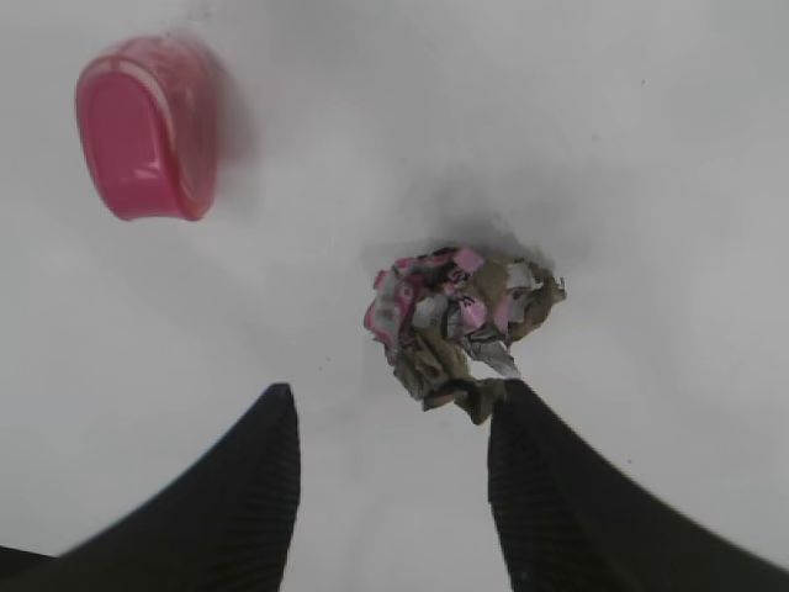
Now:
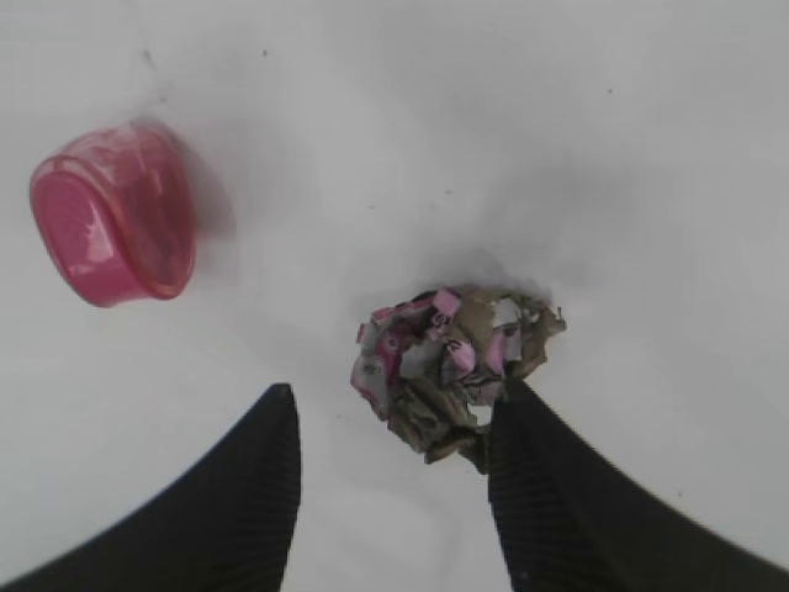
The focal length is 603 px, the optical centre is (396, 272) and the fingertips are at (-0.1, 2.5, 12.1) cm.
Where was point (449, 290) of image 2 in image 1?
[472, 248]
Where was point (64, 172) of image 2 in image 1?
[122, 73]
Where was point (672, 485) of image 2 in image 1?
[626, 451]
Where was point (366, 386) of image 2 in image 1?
[384, 330]
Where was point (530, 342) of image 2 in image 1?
[533, 306]
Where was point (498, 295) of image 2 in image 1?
[512, 259]
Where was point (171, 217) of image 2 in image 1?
[201, 139]
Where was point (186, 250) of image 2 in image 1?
[211, 174]
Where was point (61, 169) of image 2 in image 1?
[118, 70]
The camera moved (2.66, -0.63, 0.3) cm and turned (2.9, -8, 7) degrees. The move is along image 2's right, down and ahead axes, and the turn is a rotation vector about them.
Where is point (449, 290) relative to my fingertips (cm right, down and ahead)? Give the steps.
Match in image 1: (472, 248)
Lens distortion: small
Corrected for the turn = (472, 248) rotated by (-2.9, 8, -7) degrees = (558, 264)
Shift in x = 558 - 449 = 109 px
Pixels from centre = 558 - 396 = 162 px
Depth = (focal length * move right - pixels from centre * move ahead) / shift = (603 * 2.66 - 162 * 0.3) / 109 = (1603.98 - 48.6) / 109 = 1555.38 / 109 = 14.3 cm
Right of the camera = (x - centre x) * depth / focal length = (449 - 396) * 14.3 / 603 = 1.3 cm
Down from the camera = (y - centre y) * depth / focal length = (290 - 272) * 14.3 / 603 = 0.4 cm
From the fingertips = (right, down, depth) - fingertips = (1.3, 0.4, 14.3) - (-0.1, 2.5, 12.1) = (1.4, -2.1, 2.2) cm
If I closed now, would that point be between the fingertips? no
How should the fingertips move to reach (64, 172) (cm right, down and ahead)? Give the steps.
Match in image 1: (122, 73)
Lens distortion: small
Corrected for the turn = (122, 73) rotated by (-2.9, 8, -7) degrees = (202, 143)
Shift in x = 202 - 64 = 138 px
Pixels from centre = 202 - 396 = -194 px
Depth = (focal length * move right - pixels from centre * move ahead) / shift = (603 * 2.66 - (-194) * 0.3) / 138 = (1603.98 - (-58.2)) / 138 = 1662.18 / 138 = 12.0 cm
Right of the camera = (x - centre x) * depth / focal length = (64 - 396) * 12.0 / 603 = -6.6 cm
Down from the camera = (y - centre y) * depth / focal length = (172 - 272) * 12.0 / 603 = -2.0 cm
From the fingertips = (right, down, depth) - fingertips = (-6.6, -2.0, 12.0) - (-0.1, 2.5, 12.1) = (-6.5, -4.5, -0.1) cm
If I closed now, would that point be between the fingertips? no
